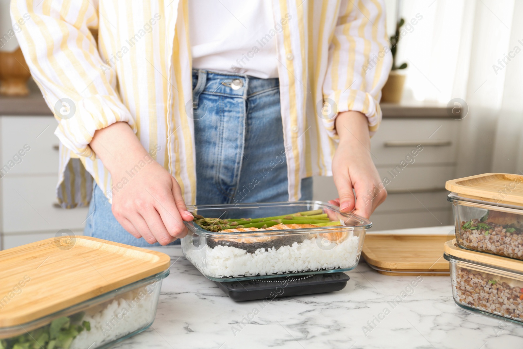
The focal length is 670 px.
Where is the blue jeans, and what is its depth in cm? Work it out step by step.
Location: (225, 149)
Opposite edges: (106, 239), (278, 107)
Apparent size = sqrt((278 - 106)^2 + (239 - 107)^2) = 217 px
True size ≈ 29.5 cm
Distance from the camera = focal length * true size / apparent size = 670 * 29.5 / 217 = 91.1 cm
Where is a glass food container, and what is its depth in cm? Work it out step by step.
Location: (274, 243)
Opposite edges: (181, 246), (363, 237)
Apparent size = sqrt((363 - 181)^2 + (246 - 237)^2) = 182 px
True size ≈ 19.5 cm
Distance from the camera = focal length * true size / apparent size = 670 * 19.5 / 182 = 71.8 cm
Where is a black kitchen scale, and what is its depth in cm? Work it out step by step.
Location: (283, 286)
Opposite edges: (222, 290), (348, 279)
Apparent size = sqrt((348 - 222)^2 + (290 - 279)^2) = 126 px
True size ≈ 13.5 cm
Distance from the camera = focal length * true size / apparent size = 670 * 13.5 / 126 = 71.8 cm
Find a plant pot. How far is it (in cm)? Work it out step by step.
Location: (393, 88)
Opposite edges: (388, 102), (398, 73)
Apparent size = sqrt((398 - 388)^2 + (102 - 73)^2) = 31 px
True size ≈ 9.1 cm
Distance from the camera = focal length * true size / apparent size = 670 * 9.1 / 31 = 196.7 cm
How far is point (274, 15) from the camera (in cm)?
88.7
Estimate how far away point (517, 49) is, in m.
1.603
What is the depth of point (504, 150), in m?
1.751
